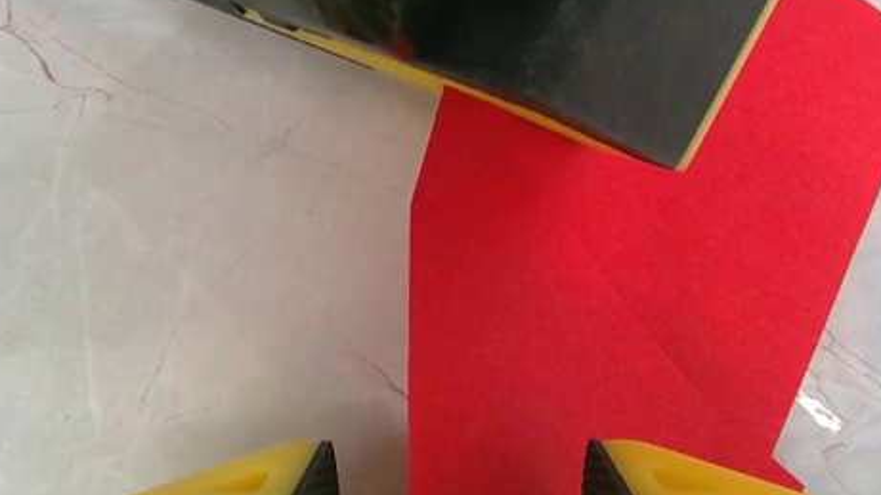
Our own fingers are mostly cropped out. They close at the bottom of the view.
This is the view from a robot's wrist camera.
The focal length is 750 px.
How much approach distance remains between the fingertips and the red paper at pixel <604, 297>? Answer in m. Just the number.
0.037
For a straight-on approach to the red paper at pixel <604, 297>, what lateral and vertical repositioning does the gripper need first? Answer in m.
right by 0.024, up by 0.002
